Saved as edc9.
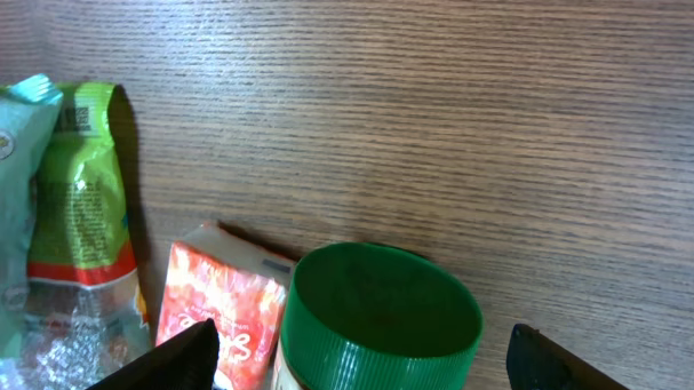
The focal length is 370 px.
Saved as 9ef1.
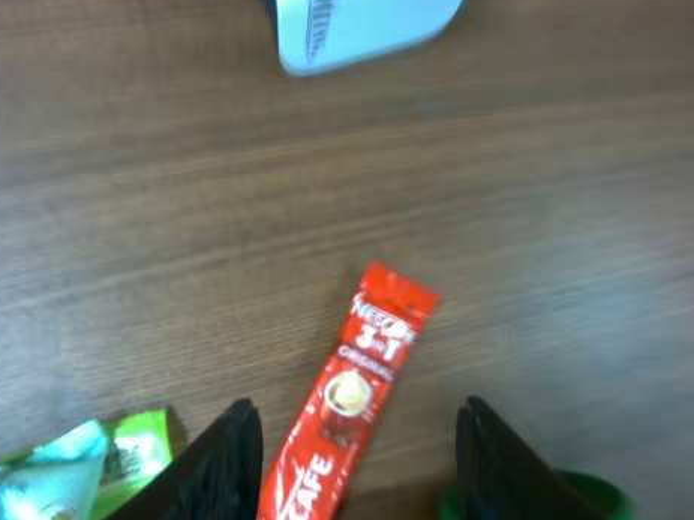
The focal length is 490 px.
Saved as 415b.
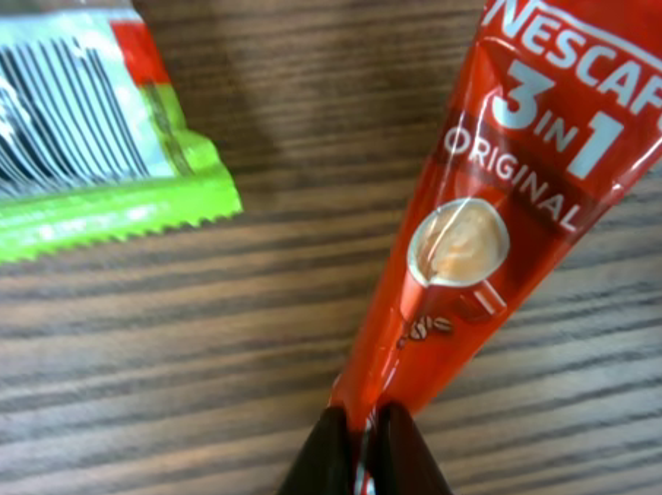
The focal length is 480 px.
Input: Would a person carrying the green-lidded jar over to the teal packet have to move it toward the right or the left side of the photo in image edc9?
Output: left
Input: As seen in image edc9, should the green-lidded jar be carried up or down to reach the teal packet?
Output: up
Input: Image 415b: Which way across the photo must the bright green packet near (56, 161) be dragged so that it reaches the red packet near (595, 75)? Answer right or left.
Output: right
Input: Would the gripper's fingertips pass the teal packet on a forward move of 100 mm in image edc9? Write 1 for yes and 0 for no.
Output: 1
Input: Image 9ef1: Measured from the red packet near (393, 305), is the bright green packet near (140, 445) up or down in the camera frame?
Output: down
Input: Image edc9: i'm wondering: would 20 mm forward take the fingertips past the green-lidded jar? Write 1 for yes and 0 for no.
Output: 1
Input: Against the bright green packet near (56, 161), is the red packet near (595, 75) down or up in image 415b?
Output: up
